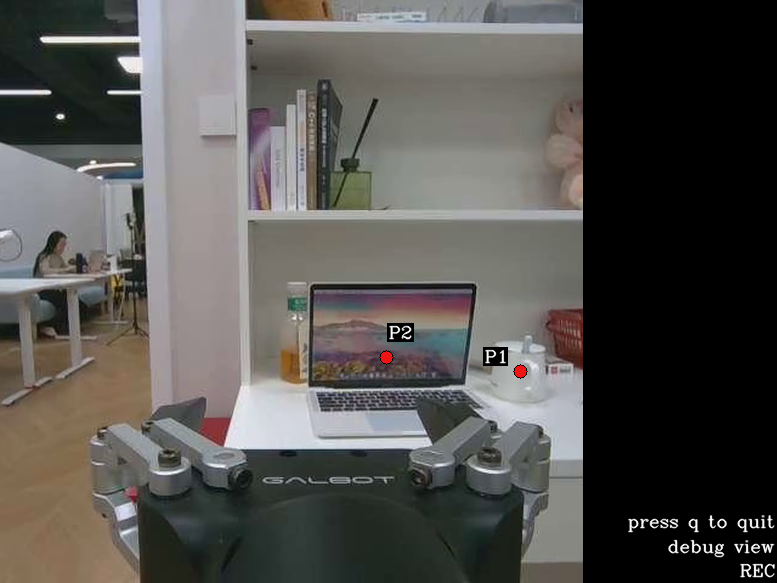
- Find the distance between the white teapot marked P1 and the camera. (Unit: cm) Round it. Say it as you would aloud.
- Eighty-four centimetres.
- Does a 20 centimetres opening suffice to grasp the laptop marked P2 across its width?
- Nope.
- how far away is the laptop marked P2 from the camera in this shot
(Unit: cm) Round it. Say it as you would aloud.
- Eighty-eight centimetres.
